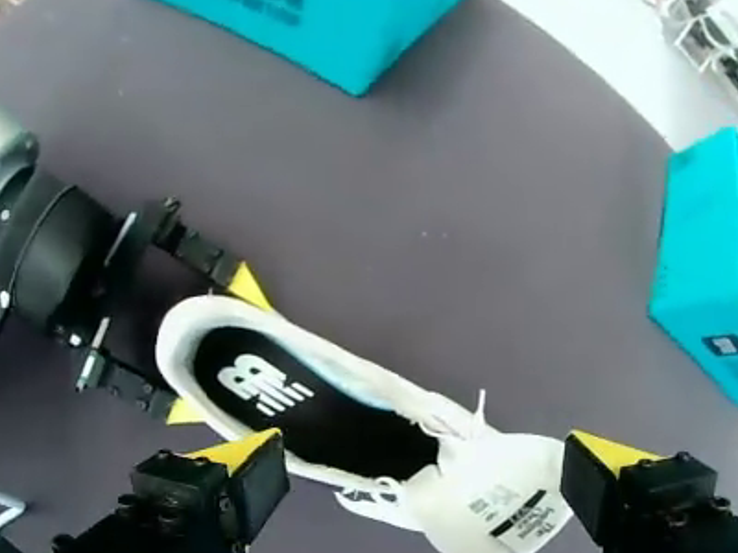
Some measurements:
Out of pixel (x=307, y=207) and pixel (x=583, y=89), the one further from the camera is pixel (x=583, y=89).
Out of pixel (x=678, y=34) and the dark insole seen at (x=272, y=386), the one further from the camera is pixel (x=678, y=34).
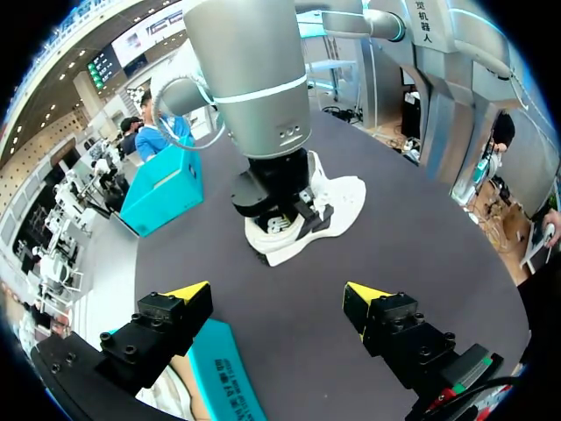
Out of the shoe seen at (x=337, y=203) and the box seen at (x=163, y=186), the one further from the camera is the box.
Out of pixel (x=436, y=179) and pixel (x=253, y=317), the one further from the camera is pixel (x=436, y=179).
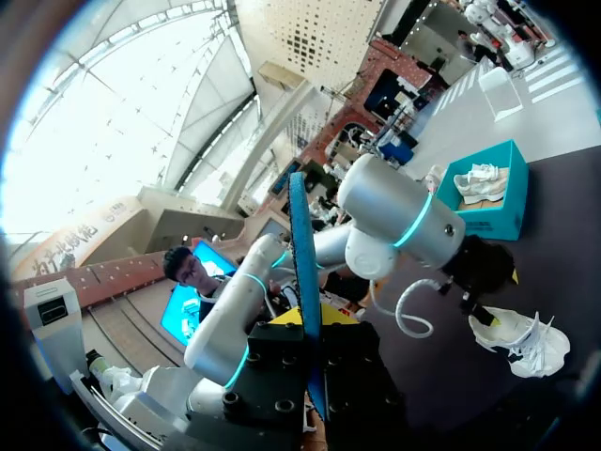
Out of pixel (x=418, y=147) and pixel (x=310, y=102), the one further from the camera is pixel (x=310, y=102).
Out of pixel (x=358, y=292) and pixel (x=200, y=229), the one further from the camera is pixel (x=200, y=229).
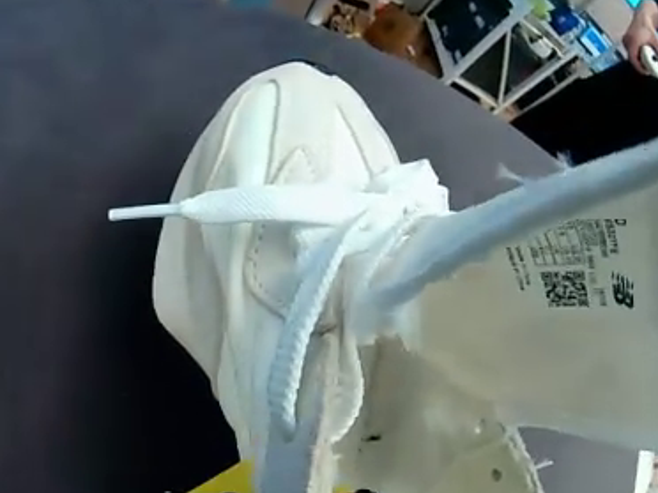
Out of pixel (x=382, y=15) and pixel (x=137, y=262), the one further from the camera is pixel (x=382, y=15).
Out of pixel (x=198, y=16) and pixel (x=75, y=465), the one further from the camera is pixel (x=198, y=16).
